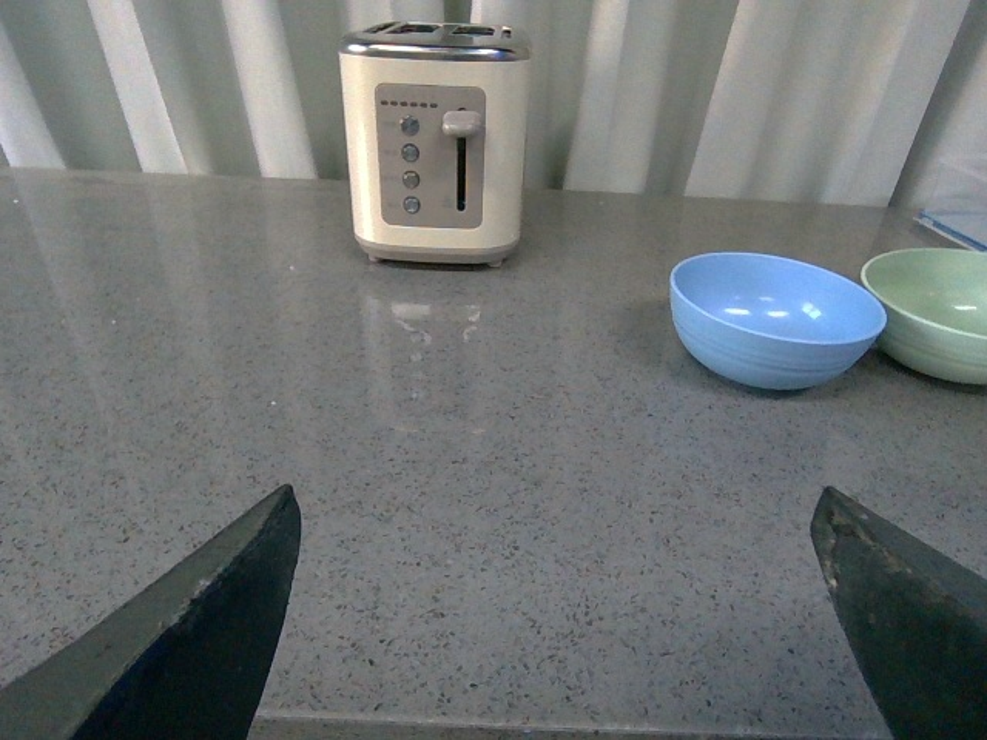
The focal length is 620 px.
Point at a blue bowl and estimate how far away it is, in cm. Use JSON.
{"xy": [762, 301], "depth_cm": 45.6}
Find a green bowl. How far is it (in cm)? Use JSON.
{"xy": [930, 292], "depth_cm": 46.5}
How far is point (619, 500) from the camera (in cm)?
31.0
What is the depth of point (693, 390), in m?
0.399
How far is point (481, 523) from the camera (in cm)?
29.4
